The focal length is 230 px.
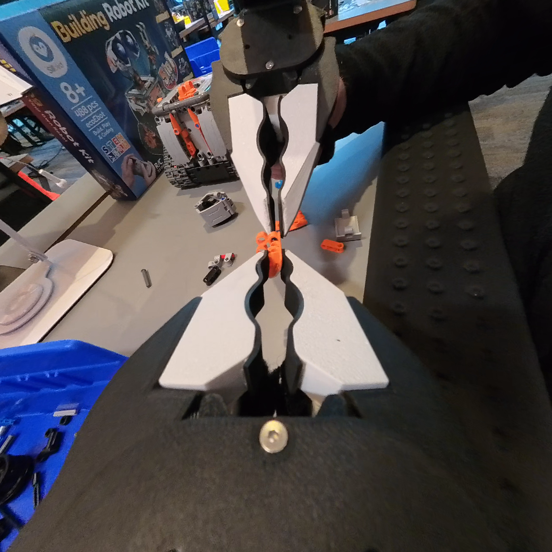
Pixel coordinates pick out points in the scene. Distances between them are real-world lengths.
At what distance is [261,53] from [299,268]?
0.513 ft

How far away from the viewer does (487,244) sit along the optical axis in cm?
17.9

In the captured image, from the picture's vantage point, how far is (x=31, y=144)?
423.3cm

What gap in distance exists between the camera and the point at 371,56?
0.239 meters

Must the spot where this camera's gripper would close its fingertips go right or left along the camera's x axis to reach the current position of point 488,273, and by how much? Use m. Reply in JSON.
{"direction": "right", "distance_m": 0.152}

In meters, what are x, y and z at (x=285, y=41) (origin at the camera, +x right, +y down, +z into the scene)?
(0.006, -0.157, 0.156)

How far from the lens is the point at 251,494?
0.136 feet

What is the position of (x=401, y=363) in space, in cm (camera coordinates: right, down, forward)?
(3.7, 2.6, 6.9)

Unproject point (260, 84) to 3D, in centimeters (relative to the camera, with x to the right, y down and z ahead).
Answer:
(-1.1, -13.8, 16.7)

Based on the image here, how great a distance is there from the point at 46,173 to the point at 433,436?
3801 millimetres

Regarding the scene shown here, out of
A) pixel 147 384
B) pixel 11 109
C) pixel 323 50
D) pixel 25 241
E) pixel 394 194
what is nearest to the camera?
pixel 147 384

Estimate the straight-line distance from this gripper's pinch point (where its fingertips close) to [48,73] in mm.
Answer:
391

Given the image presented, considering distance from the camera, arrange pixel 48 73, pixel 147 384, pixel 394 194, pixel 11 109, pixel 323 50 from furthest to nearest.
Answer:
pixel 11 109 > pixel 48 73 > pixel 394 194 > pixel 323 50 > pixel 147 384

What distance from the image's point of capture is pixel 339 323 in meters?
0.082

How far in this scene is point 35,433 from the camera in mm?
205

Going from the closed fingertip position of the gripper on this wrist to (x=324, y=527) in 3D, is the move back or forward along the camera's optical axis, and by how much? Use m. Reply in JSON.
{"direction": "back", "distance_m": 0.114}

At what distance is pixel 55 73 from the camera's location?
29.3cm

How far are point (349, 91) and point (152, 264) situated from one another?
0.301 meters

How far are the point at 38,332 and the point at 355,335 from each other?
0.374m

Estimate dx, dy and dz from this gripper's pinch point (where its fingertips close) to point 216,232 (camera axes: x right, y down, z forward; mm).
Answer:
(-79, -43, 156)

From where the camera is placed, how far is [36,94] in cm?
29.0

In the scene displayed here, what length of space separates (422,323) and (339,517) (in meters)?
0.150

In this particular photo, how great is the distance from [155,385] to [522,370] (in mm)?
187

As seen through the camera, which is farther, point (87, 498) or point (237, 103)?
point (237, 103)

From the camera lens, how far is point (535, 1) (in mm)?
213

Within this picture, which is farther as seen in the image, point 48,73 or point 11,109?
point 11,109

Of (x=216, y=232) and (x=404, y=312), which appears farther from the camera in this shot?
(x=216, y=232)
